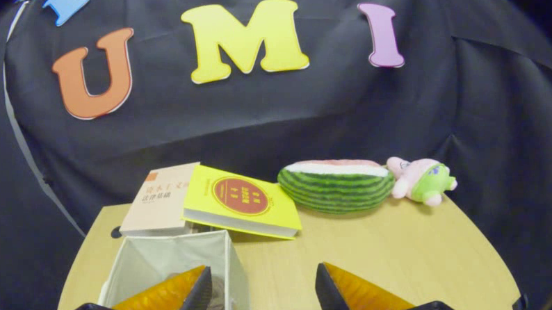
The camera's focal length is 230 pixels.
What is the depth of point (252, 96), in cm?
64.3
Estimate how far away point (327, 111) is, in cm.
69.4
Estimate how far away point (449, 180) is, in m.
0.460
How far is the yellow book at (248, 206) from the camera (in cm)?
53.1
